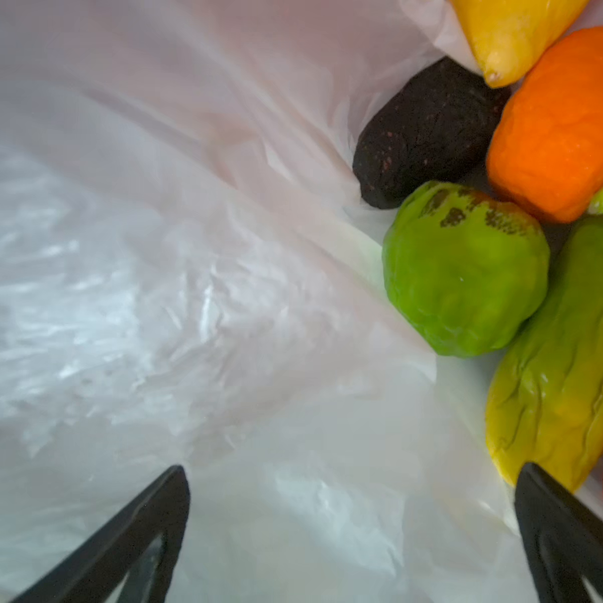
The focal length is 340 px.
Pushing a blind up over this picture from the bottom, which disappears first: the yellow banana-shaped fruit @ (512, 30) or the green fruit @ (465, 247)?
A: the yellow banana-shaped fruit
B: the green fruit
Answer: B
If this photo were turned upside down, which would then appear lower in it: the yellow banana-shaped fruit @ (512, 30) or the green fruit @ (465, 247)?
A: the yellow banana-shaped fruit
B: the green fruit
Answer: A
